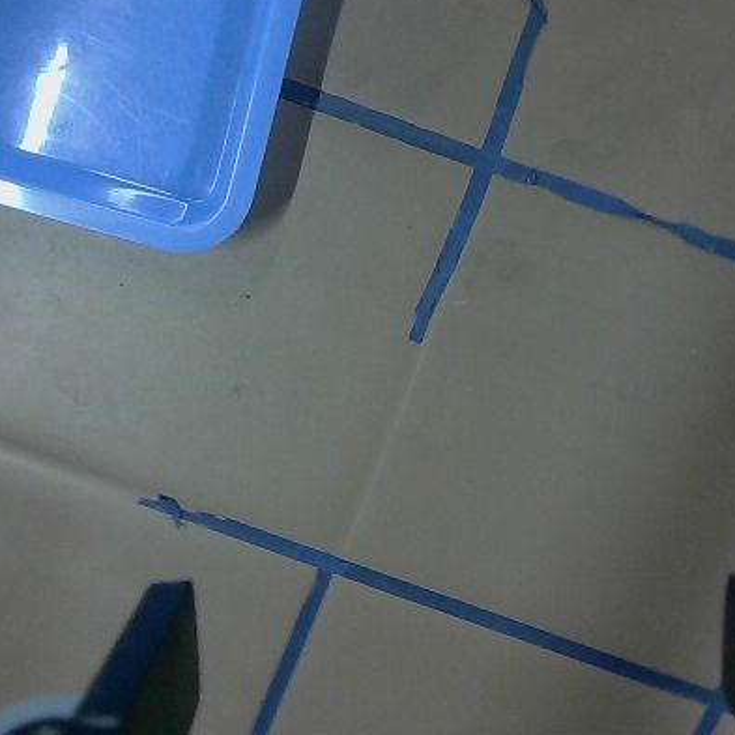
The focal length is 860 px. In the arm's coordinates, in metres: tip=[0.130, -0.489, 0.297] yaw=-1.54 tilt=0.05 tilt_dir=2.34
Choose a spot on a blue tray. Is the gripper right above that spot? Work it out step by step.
Blue tray: at (43, 25)
Where the gripper would land: (438, 322)
Error right in the picture ≈ -0.198 m
Error up in the picture ≈ 0.156 m
Picture right, in the arm's axes = (cos(yaw), sin(yaw)) = (cos(-1.54), sin(-1.54)) = (0.031, -1.000)
Picture up, in the arm's axes = (-sin(yaw), cos(yaw)) = (1.000, 0.031)
Move = error right × picture right + error up × picture up = -0.198 × (0.031, -1.000) + 0.156 × (1.000, 0.031) = (0.150, 0.203) m
Goal = tip + move = (0.130, -0.489) + (0.150, 0.203) = (0.280, -0.286) m
Length of the move = √(0.150² + 0.203²) = 0.252 m
Lined up (within 0.02 m)? 0.252 ≥ 0.02, so no
